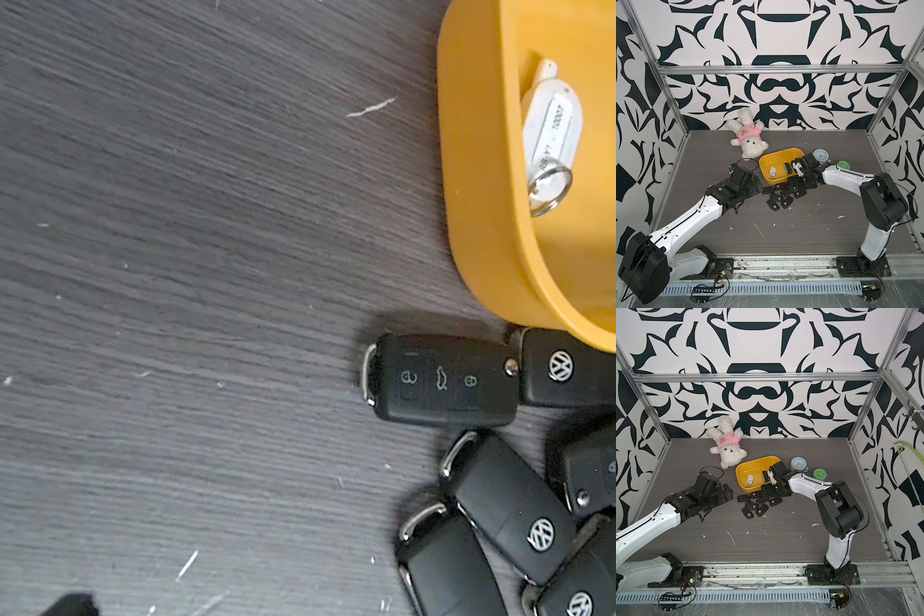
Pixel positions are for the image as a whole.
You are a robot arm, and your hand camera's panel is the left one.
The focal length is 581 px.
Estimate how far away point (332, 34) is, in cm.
23.5
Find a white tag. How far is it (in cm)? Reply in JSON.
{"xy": [553, 126], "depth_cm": 24.8}
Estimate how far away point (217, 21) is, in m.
0.216
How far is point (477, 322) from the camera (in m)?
0.254
